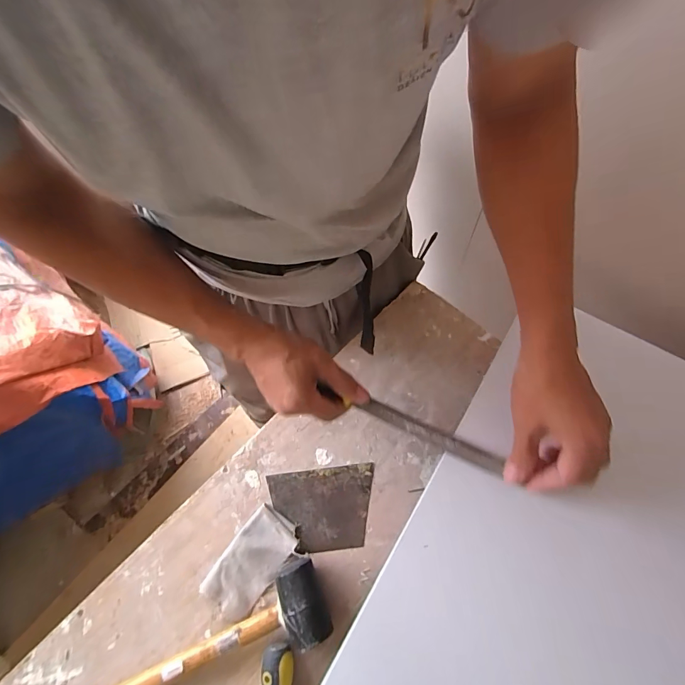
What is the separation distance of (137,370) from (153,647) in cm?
96.1

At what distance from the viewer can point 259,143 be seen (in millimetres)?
246

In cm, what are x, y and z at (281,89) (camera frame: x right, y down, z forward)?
(-3.5, -14.9, 21.5)

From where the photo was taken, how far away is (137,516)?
127.2 centimetres

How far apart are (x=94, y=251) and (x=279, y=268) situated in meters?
0.172

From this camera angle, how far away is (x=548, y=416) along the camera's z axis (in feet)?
1.110

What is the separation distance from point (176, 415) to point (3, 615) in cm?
66.2

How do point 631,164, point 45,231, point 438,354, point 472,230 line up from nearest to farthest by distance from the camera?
point 45,231 → point 631,164 → point 438,354 → point 472,230

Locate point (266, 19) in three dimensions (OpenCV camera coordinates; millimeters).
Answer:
(-37, -162, 182)

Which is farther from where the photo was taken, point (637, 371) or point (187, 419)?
point (187, 419)

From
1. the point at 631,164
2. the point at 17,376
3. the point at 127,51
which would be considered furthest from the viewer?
the point at 17,376

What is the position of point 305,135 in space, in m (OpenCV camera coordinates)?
(-0.024, -0.139, 0.245)

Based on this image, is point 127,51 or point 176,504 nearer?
point 127,51

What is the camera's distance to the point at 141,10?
170mm

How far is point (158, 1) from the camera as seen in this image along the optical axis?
16.8 cm

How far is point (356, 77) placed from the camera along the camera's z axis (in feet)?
0.695

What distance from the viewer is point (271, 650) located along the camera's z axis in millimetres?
438

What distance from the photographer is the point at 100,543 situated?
123.1cm

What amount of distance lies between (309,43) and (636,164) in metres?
0.415

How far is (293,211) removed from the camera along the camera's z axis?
0.317 m

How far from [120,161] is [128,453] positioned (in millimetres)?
1339

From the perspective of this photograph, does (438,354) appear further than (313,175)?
Yes

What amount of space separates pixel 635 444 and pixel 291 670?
19.15 inches
